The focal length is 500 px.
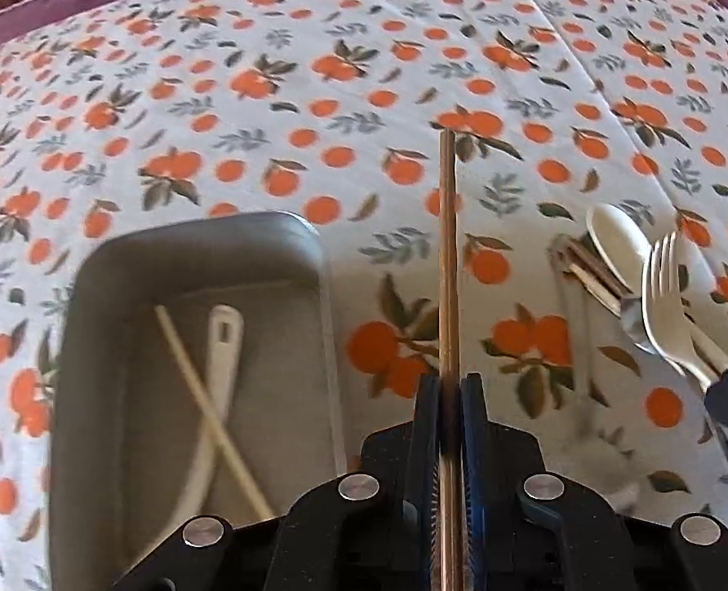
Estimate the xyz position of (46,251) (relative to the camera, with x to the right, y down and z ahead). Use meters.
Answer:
(-0.218, -0.025, 0.291)

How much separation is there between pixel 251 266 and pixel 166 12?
406 mm

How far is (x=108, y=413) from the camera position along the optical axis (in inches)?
8.49

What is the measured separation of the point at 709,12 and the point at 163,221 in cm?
62.3

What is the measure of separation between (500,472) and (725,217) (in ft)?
0.936

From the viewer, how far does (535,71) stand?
1.149 ft

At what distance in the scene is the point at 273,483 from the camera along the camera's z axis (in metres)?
0.207

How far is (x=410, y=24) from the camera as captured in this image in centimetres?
39.8

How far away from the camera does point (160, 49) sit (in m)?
0.416

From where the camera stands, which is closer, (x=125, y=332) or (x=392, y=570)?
(x=392, y=570)

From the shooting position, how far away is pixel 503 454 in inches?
3.48

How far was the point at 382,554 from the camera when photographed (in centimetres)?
7.2

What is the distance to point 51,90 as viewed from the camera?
0.406 meters

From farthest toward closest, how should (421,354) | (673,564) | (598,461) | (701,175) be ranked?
(701,175) → (421,354) → (598,461) → (673,564)

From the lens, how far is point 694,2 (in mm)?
438

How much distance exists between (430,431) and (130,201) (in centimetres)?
28.2

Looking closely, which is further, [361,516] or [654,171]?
[654,171]

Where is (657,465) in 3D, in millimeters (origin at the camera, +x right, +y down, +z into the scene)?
(130, 81, 191)

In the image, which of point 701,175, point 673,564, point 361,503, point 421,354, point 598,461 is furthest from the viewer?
point 701,175

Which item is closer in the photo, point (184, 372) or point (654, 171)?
point (184, 372)

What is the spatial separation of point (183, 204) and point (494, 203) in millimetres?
191

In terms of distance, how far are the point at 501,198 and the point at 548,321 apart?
84 mm

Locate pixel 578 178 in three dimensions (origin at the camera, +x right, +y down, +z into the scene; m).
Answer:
(0.132, -0.073, 0.286)
